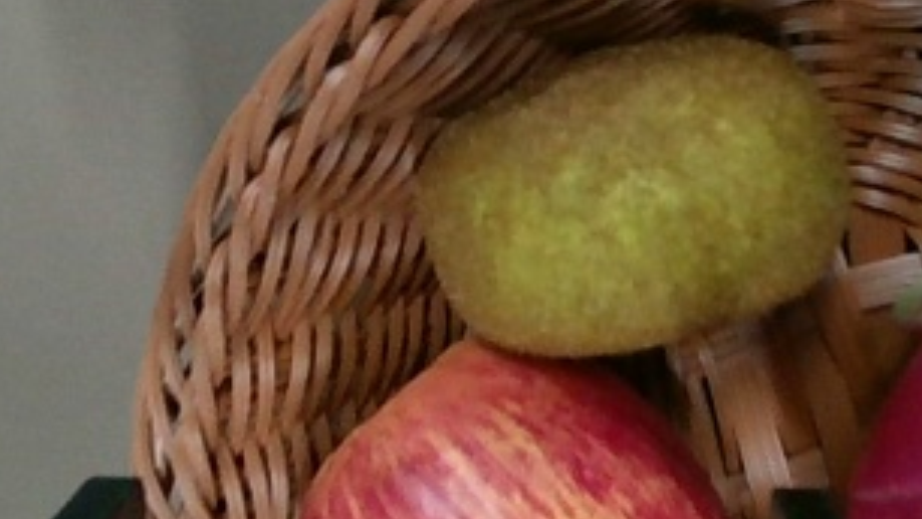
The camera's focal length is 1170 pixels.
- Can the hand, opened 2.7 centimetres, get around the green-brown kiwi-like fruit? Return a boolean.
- False
